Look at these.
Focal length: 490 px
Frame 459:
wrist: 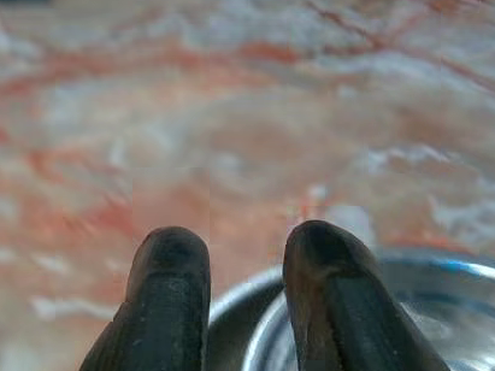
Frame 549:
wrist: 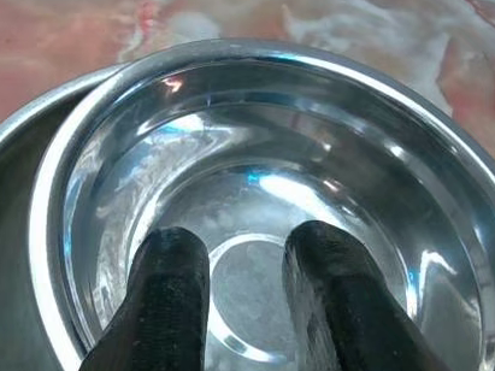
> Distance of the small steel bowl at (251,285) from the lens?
~6.6 inches.
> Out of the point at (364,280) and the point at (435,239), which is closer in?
The point at (364,280).
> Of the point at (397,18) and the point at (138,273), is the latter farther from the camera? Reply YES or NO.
NO.
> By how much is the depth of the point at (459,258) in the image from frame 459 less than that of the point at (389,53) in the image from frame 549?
3.6 inches.
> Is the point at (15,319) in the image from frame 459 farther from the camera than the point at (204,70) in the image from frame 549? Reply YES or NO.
YES.
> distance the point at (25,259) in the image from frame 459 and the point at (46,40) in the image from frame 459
~11.7 inches.
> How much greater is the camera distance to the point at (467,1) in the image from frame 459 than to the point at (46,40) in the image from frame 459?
~7.3 inches.
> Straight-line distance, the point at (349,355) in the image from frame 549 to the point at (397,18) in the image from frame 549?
~11.2 inches.
